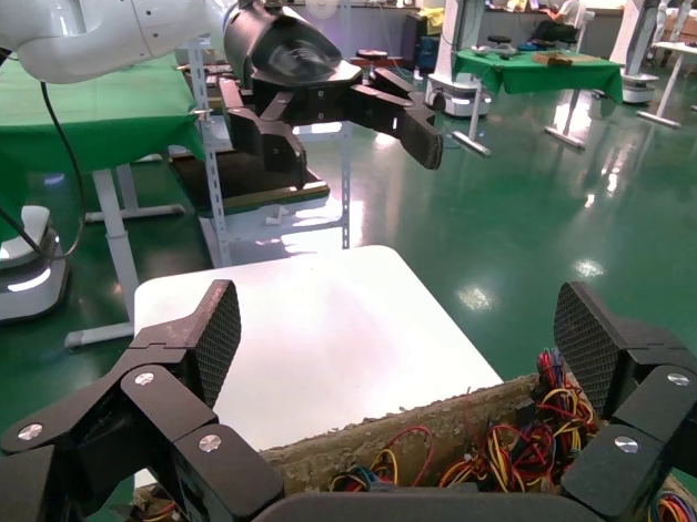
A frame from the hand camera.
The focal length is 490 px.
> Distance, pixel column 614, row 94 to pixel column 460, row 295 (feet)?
7.7 feet
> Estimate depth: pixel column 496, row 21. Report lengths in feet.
19.8 feet
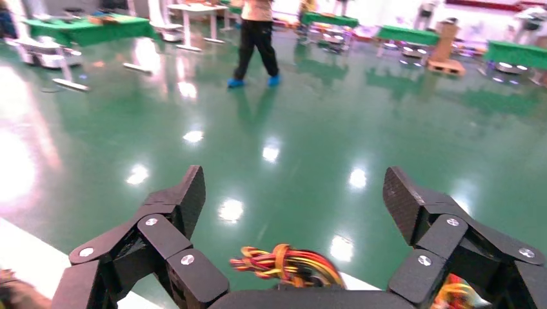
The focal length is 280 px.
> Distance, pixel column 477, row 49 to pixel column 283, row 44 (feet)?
13.4 feet
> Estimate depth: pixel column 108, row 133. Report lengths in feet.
8.0 feet
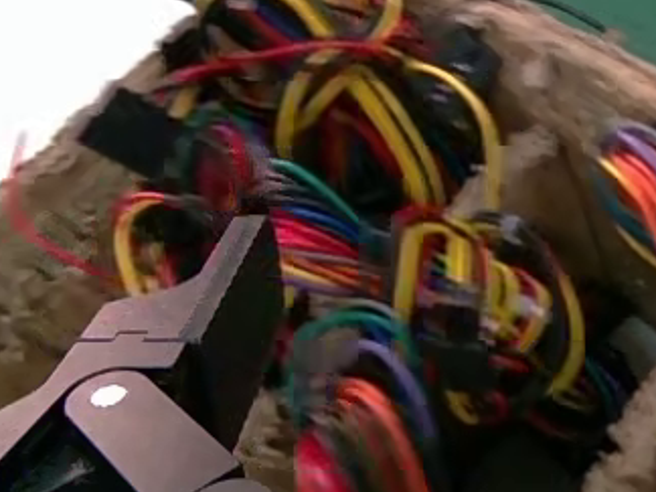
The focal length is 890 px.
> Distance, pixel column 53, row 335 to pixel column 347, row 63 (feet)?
0.4 feet
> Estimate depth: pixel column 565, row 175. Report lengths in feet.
0.8 feet
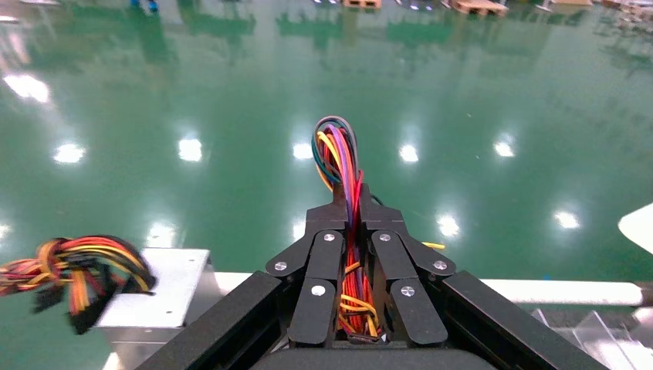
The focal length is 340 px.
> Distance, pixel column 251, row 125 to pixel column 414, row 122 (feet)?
3.9 feet
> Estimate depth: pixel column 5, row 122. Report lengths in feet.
7.4 feet
